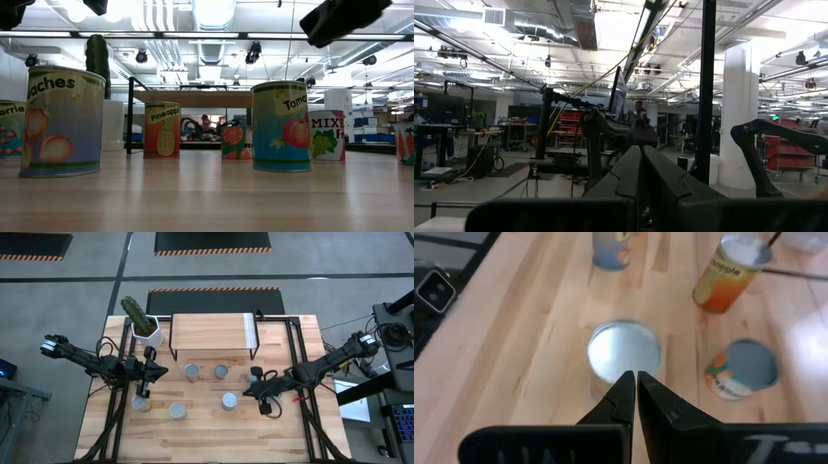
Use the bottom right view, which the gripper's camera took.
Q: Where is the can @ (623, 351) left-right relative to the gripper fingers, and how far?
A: Left by 0.7 cm.
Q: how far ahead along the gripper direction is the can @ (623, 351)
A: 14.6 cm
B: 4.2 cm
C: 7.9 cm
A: C
